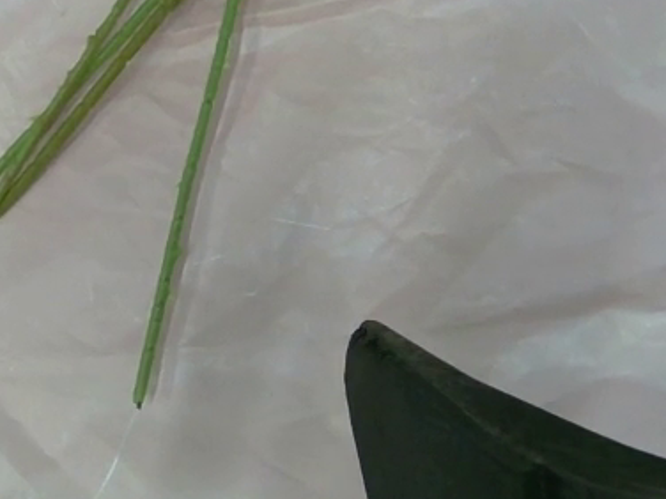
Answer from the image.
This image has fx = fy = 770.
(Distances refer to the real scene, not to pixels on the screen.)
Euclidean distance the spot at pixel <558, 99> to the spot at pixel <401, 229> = 8 cm
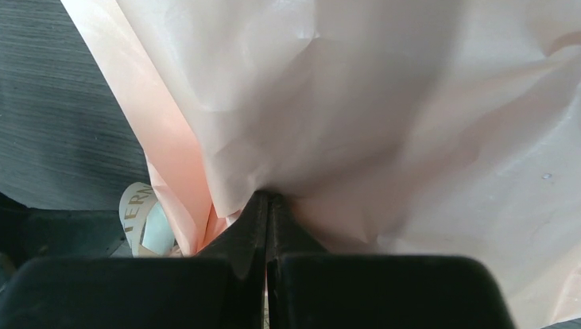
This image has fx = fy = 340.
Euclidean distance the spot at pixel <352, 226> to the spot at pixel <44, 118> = 22 cm
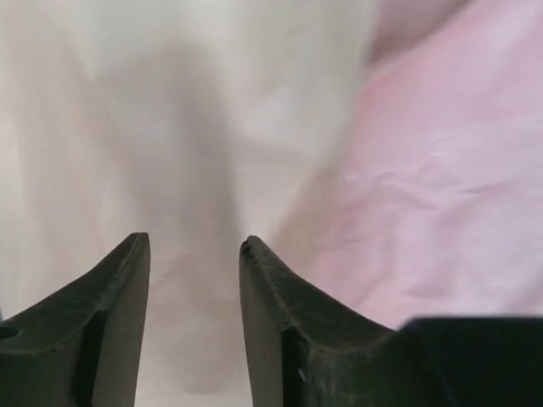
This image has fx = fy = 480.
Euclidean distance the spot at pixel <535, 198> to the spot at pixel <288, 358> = 22 cm
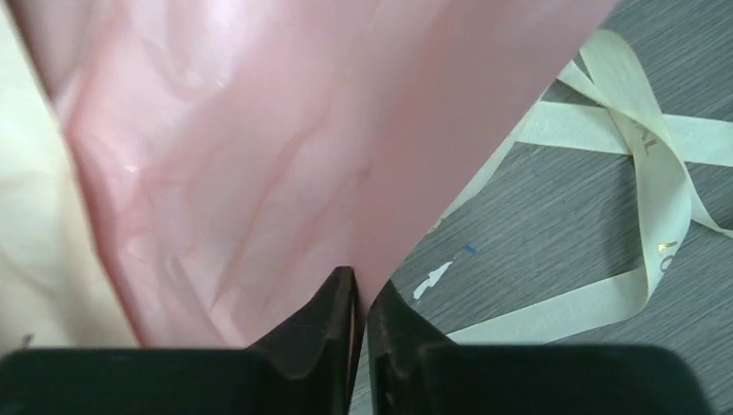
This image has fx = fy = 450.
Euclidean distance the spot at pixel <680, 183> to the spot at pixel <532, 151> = 7 cm
